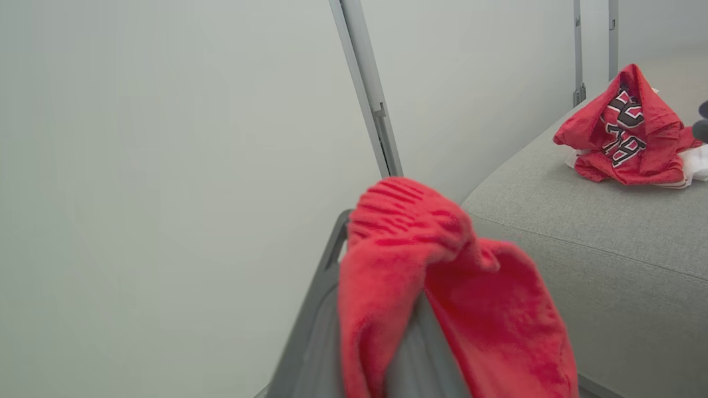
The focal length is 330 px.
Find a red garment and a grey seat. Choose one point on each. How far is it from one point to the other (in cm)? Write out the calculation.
Red garment: pixel (626, 126), depth ≈ 43.1 cm
Grey seat: pixel (667, 263), depth ≈ 34.8 cm
Difference across the image ≈ 17.0 cm
Depth difference = 43.1 - 34.8 = 8.3 cm
Distance = √(difference across the image² + depth difference²) = √(17.0² + 8.3²) = 18.9 cm
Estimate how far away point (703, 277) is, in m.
0.322
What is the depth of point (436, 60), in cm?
84.5
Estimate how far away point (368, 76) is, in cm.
72.5
